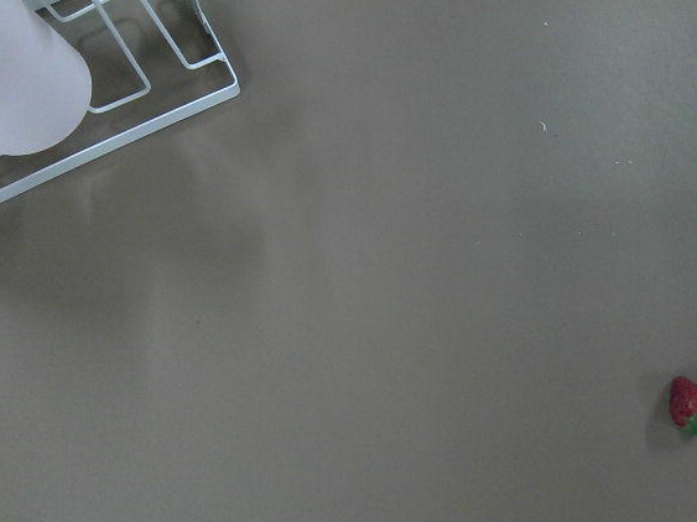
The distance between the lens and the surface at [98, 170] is 408 mm.
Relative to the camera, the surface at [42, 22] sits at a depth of 301 mm.
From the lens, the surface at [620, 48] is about 444 mm away.
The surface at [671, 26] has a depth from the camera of 451 mm.
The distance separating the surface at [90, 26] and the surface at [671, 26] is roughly 446 mm.
